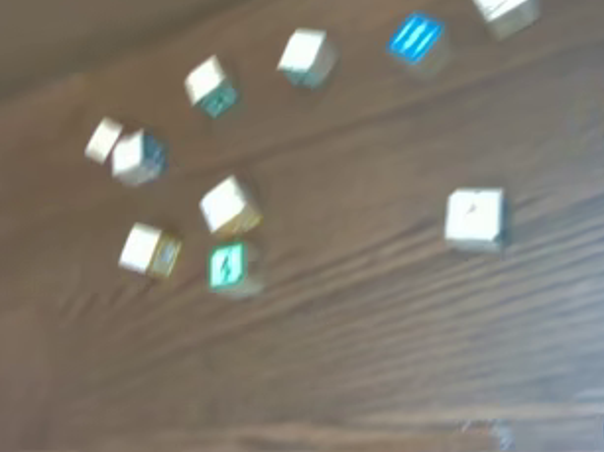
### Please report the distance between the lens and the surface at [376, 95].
48.6 cm.

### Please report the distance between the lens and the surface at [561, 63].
42.4 cm.

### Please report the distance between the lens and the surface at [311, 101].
51.3 cm.

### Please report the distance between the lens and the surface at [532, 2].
42.3 cm.

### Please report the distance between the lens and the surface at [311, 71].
49.6 cm.

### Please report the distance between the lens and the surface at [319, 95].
51.2 cm.

